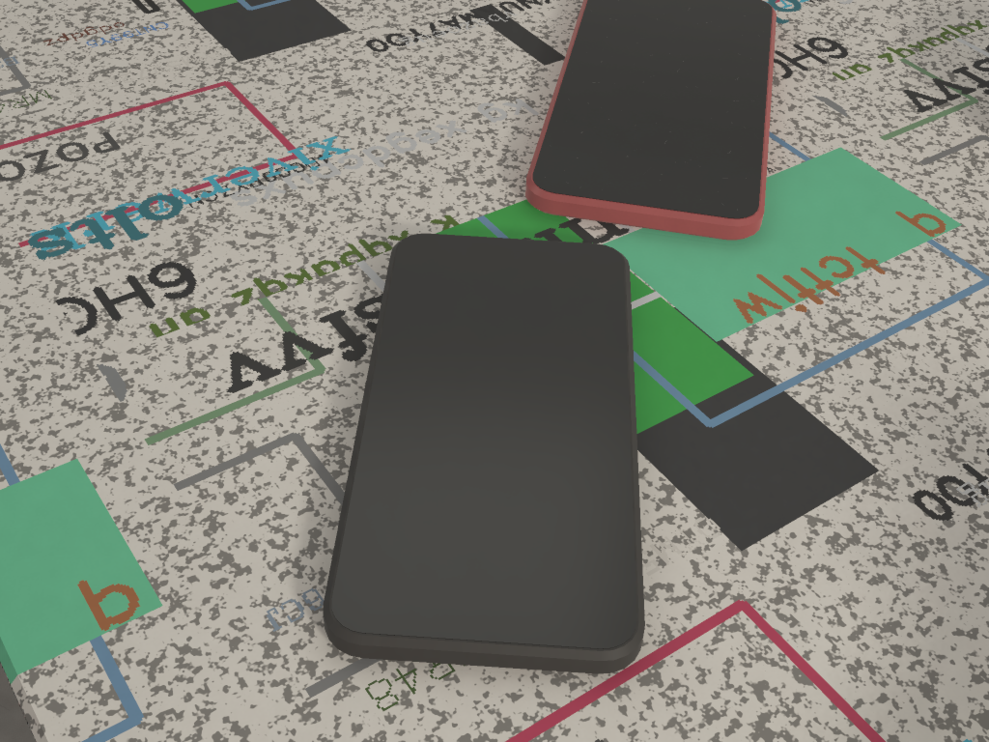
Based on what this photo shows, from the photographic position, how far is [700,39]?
0.463 meters

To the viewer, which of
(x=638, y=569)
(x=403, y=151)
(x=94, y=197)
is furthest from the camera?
(x=403, y=151)

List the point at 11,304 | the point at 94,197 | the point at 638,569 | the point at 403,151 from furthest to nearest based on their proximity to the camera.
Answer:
the point at 403,151
the point at 94,197
the point at 11,304
the point at 638,569

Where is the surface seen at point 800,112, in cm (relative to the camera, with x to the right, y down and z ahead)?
(11.2, -9.5, 44.2)

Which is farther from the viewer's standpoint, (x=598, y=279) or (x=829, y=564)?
(x=598, y=279)

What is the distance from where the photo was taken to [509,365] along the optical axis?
1.068 ft

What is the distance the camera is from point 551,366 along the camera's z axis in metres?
0.326

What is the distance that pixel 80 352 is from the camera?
33.6 cm

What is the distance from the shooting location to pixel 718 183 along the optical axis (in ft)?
1.288

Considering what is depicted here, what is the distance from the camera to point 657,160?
15.78 inches

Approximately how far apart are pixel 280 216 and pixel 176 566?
5.48 inches

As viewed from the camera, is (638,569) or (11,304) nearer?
(638,569)

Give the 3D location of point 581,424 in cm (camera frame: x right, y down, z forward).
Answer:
(2.2, 1.4, 31.0)

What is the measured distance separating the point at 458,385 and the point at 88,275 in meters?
0.123

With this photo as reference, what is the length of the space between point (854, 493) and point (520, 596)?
9.5cm

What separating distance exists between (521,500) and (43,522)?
115 mm

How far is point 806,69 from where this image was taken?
46.6 centimetres

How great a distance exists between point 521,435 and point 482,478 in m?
0.018

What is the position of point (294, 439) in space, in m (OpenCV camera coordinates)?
(-0.052, 0.018, 0.314)

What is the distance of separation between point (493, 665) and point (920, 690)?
0.309 ft

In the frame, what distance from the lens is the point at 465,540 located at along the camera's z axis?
281 mm

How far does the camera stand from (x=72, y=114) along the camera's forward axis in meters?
0.425

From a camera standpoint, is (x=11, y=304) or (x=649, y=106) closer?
(x=11, y=304)
